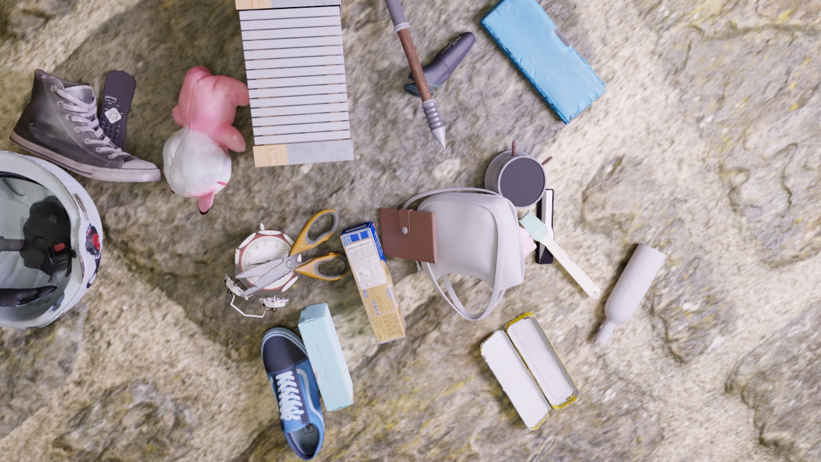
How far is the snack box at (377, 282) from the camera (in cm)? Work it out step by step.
Opposite edges: (355, 225), (393, 340)
True span across the view ≈ 20.9 cm
Span in the image = √((393 − 355)² + (340 − 225)²) = 121 px
Focal length ≈ 590 px
Depth = focal length × true span ÷ span in the image = 590 × 20.9 ÷ 121 = 101.9 cm
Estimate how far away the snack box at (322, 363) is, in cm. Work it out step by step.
Opposite edges: (309, 305), (343, 407)
True span across the view ≈ 18.9 cm
Span in the image = √((343 − 309)² + (407 − 305)²) = 108 px
Depth = focal length × true span ÷ span in the image = 590 × 18.9 ÷ 108 = 103.2 cm
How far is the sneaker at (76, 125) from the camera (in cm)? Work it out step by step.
Opposite edges: (18, 120), (161, 175)
True span across the view ≈ 23.3 cm
Span in the image = √((161 − 18)² + (175 − 120)²) = 153 px
Depth = focal length × true span ÷ span in the image = 590 × 23.3 ÷ 153 = 89.8 cm
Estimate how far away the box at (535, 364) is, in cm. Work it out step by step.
Opposite edges: (509, 321), (563, 407)
True span across the view ≈ 19.0 cm
Span in the image = √((563 − 509)² + (407 − 321)²) = 102 px
Depth = focal length × true span ÷ span in the image = 590 × 19.0 ÷ 102 = 109.9 cm
